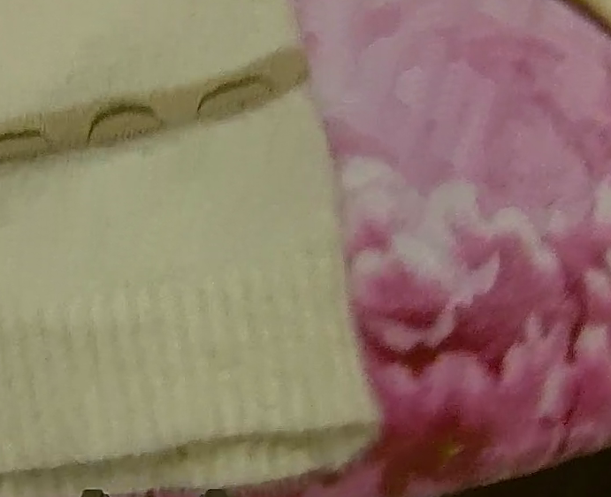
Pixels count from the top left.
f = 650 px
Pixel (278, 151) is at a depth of two hundred millimetres.
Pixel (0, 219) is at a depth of one hundred eighty-one millimetres.
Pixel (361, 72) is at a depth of two hundred twenty-six millimetres.
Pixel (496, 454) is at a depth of two hundred five millimetres.
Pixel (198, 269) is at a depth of one hundred eighty-eight millimetres.
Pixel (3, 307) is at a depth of one hundred seventy-five millimetres.
